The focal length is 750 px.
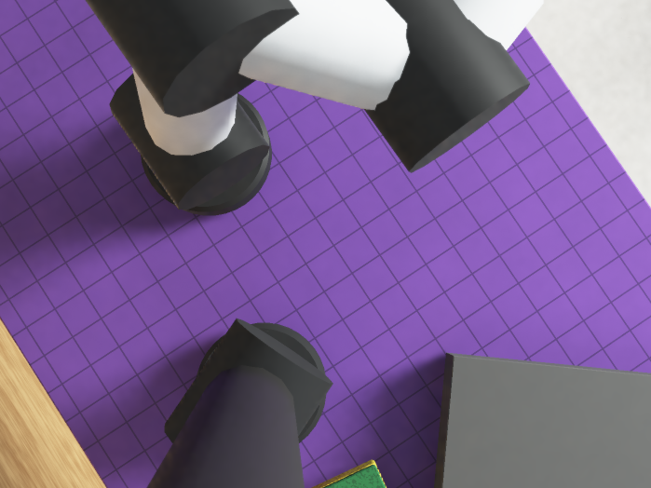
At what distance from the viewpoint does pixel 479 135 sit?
0.671m

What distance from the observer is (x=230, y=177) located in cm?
58.2

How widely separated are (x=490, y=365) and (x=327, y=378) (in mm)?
153

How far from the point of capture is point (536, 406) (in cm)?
61.2

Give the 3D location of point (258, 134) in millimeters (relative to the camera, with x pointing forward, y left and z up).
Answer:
(564, 50, 82)

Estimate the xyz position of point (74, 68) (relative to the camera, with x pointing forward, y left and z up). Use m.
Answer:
(0.678, 0.225, 0.157)

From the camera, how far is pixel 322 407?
621 millimetres

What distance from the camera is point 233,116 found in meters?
0.523

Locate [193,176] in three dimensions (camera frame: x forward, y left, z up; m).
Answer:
(0.534, 0.094, 0.048)

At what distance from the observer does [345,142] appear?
671 mm

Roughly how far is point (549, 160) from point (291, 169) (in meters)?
0.230

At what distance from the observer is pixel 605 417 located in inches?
24.07

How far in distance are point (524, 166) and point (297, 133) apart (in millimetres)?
205

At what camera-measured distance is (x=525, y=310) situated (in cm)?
65.8

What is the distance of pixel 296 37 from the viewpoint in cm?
37.2
